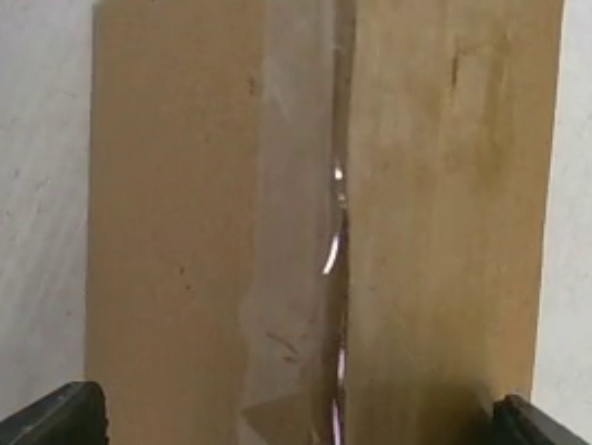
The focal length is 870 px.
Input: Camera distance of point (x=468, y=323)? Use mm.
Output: 146 millimetres
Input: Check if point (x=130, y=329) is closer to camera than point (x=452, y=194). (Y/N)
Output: N
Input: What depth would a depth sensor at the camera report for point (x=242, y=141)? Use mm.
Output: 149 millimetres
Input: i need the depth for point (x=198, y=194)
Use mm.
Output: 159 millimetres
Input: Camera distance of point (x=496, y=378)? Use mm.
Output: 152 millimetres
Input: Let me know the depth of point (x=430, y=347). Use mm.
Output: 140 millimetres
